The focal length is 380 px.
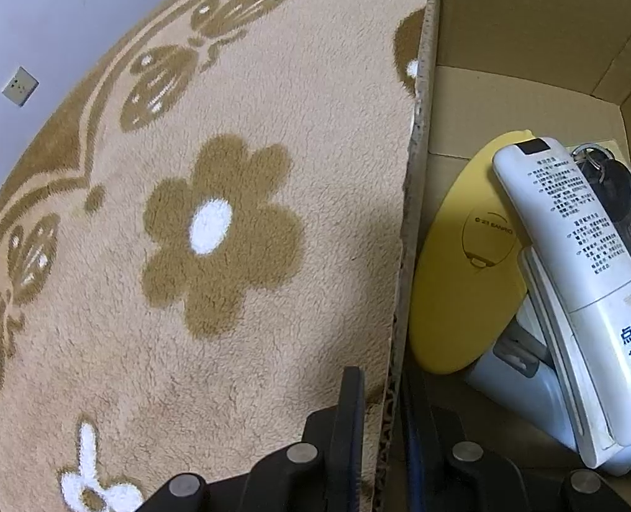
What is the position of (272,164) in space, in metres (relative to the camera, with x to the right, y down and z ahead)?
(-0.026, -0.054, 0.223)

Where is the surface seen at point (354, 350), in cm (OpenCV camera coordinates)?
(1.9, 4.6, 18.2)

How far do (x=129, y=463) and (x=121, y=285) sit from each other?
0.113 m

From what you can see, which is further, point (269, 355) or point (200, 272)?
point (200, 272)

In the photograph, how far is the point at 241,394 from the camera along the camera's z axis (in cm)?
18.9

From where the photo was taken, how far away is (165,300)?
0.216 m

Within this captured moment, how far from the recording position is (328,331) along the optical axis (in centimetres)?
18.7

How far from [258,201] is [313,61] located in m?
0.110

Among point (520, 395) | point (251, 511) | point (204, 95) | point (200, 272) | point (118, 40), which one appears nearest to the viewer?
point (251, 511)

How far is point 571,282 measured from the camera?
4.72 inches

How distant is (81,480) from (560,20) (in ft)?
1.344

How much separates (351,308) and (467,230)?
6.8 cm

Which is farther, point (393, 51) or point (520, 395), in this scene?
point (393, 51)

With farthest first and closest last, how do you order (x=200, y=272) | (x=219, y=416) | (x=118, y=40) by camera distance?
(x=118, y=40)
(x=200, y=272)
(x=219, y=416)

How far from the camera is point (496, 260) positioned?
0.150 meters

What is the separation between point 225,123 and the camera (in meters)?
0.243

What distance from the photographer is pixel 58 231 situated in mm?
263

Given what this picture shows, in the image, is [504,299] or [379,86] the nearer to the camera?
[504,299]

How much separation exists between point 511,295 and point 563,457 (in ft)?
0.292

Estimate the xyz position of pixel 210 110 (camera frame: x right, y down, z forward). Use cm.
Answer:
(-7.7, -10.2, 25.1)

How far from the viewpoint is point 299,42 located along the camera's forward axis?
0.826 ft

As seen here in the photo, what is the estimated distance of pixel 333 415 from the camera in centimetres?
9.3

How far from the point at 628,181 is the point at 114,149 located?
341mm
